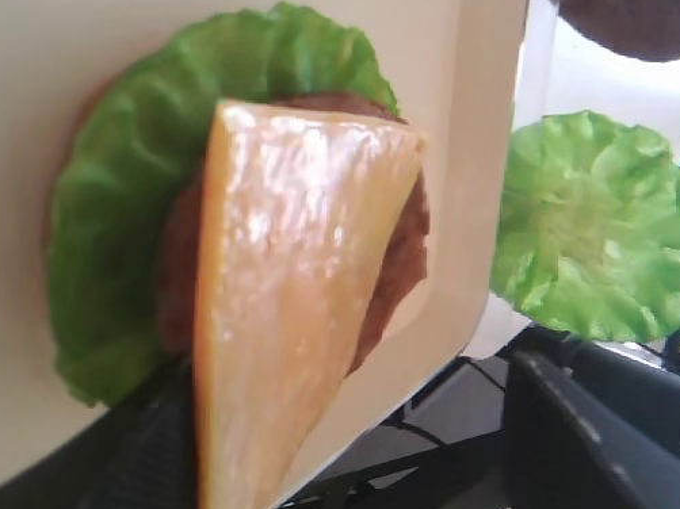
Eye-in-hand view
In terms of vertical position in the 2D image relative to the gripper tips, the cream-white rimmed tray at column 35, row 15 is further up.
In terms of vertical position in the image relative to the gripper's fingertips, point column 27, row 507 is further down.
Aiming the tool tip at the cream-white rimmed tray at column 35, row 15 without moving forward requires 6.7 cm left and 6.0 cm up.
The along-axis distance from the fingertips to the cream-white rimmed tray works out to 4.3 cm.
